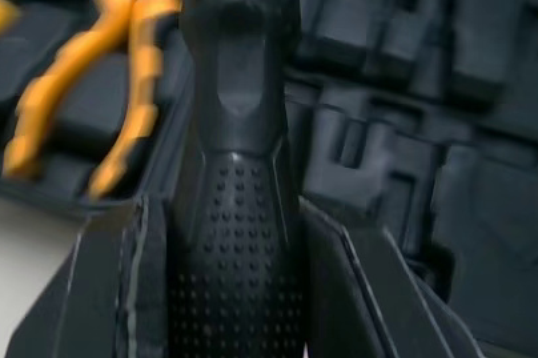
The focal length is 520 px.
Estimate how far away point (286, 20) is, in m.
0.09
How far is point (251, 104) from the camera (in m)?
0.08
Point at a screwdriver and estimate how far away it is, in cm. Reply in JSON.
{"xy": [239, 273], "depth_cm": 7.6}
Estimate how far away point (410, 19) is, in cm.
23.2
